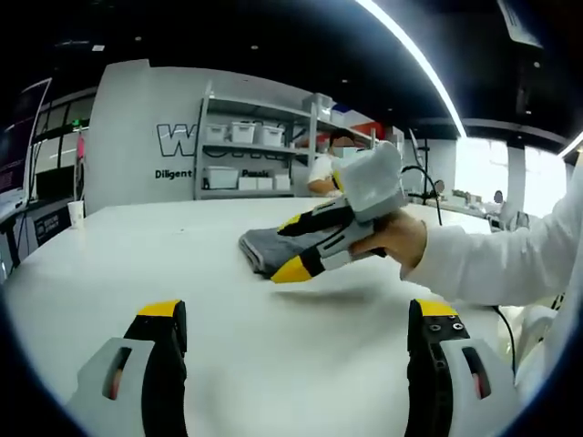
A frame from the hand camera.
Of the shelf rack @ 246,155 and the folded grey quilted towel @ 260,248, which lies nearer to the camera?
Looks like the folded grey quilted towel.
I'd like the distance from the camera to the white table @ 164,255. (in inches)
Roughly 11.4 in.
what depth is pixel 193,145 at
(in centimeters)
Roughly 226.2 cm.
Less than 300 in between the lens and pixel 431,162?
yes
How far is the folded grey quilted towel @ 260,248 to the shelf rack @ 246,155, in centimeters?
Approximately 272.6 cm.
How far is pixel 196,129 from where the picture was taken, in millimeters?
The camera is 2232 mm from pixel 196,129.
